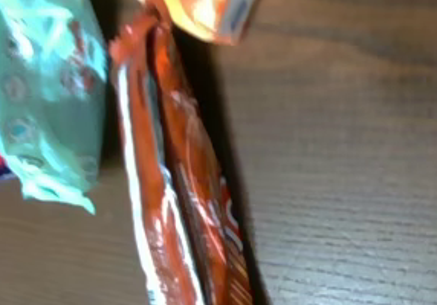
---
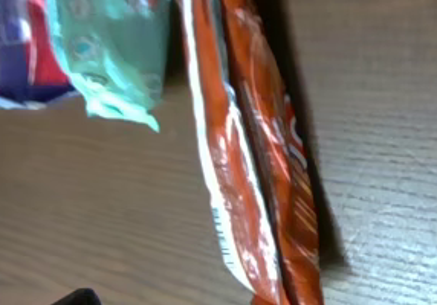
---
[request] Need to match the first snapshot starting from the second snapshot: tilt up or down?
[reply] Up.
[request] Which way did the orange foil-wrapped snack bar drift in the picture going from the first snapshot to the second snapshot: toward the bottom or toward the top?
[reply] Toward the top.
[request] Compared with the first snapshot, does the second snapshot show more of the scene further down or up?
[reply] Down.
